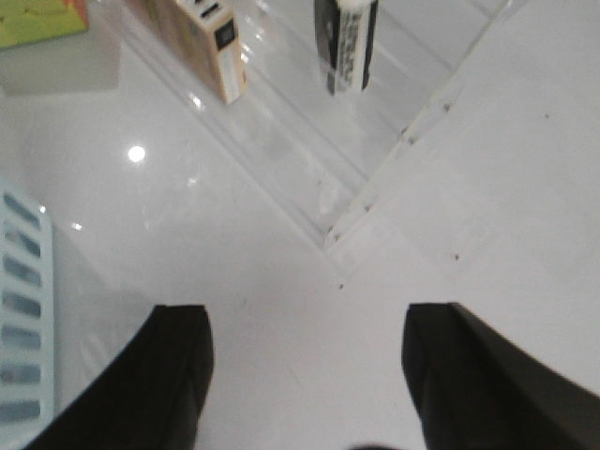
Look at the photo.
(1) Which of these two is further from the camera: the surface at column 492, row 183, the surface at column 32, row 415? Format: JSON
Solution: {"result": "surface at column 492, row 183"}
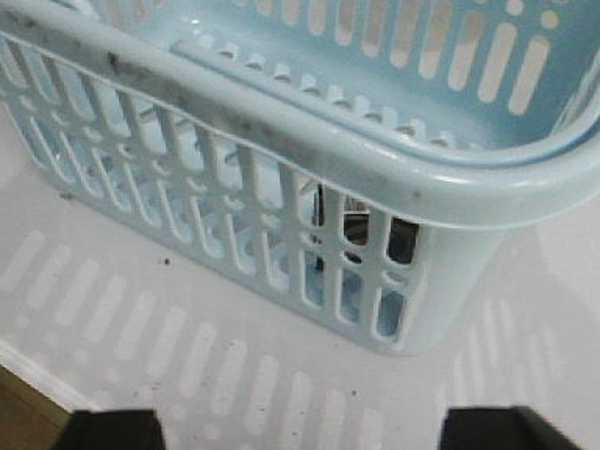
(2) Which of these two is further from the camera: the surface at column 283, row 255, the surface at column 447, row 424? Format: JSON
Solution: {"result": "surface at column 283, row 255"}
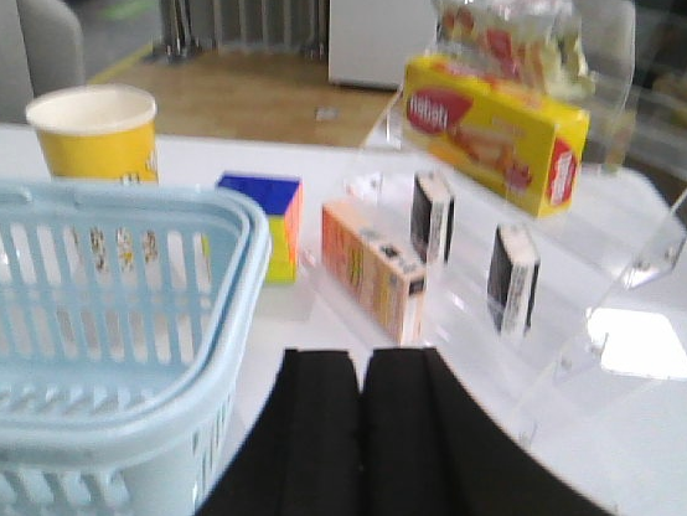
(3) Which of these two is further from the camera: the surface at column 258, row 500, the surface at column 225, row 367? Format: JSON
Solution: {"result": "surface at column 225, row 367"}
